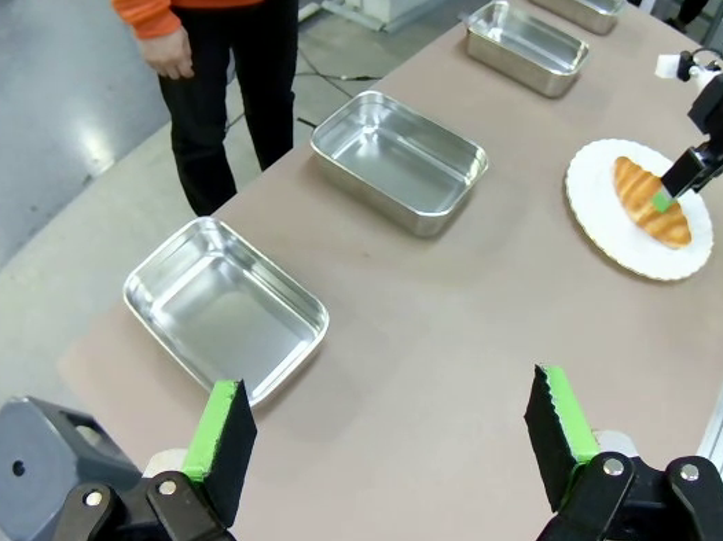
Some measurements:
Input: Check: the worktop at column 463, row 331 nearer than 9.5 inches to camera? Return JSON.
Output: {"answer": false}
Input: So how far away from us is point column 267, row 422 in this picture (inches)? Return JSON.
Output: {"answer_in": 17.5}
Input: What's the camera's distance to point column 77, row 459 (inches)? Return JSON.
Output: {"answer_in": 31.6}
